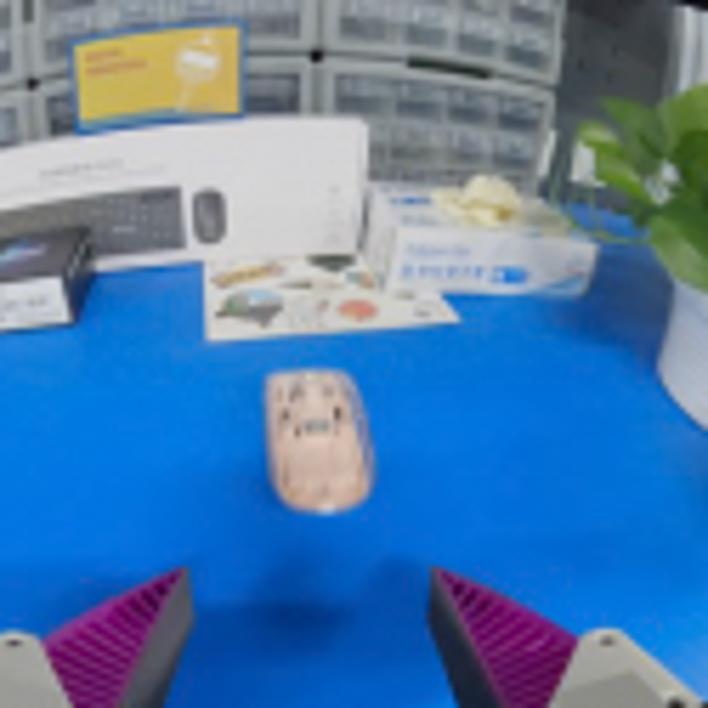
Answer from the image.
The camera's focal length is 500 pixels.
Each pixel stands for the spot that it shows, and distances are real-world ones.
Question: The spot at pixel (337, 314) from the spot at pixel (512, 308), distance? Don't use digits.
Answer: Seventeen centimetres.

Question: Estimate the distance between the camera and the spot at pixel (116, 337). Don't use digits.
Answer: Thirty-seven centimetres.

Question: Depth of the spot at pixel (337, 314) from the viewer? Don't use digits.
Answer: Forty-one centimetres.

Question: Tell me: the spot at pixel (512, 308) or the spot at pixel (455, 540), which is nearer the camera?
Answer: The spot at pixel (455, 540).

